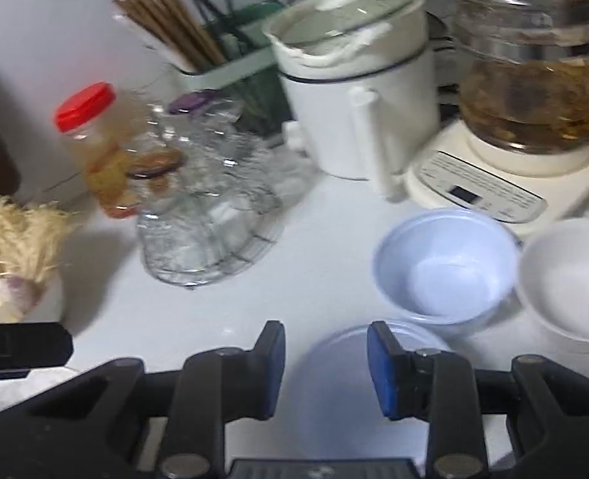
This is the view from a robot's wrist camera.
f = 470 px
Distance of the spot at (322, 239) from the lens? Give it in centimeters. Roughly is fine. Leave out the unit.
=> 47
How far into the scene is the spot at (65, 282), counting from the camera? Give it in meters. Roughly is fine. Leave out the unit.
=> 0.54
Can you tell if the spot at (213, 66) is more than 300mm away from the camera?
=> yep
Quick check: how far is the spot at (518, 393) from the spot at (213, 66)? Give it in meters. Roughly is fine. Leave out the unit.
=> 0.55
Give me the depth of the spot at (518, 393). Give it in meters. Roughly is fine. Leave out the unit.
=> 0.08
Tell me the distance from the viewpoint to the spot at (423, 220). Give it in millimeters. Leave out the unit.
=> 386
